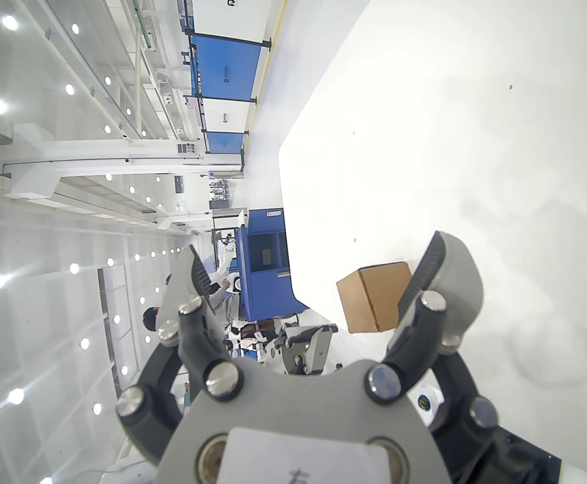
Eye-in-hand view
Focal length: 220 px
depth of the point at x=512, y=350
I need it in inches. 8.1 inches
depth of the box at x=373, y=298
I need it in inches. 11.4 inches
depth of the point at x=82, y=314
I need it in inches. 140.7 inches
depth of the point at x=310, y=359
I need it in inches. 9.6 inches
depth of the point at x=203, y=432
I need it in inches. 1.9 inches
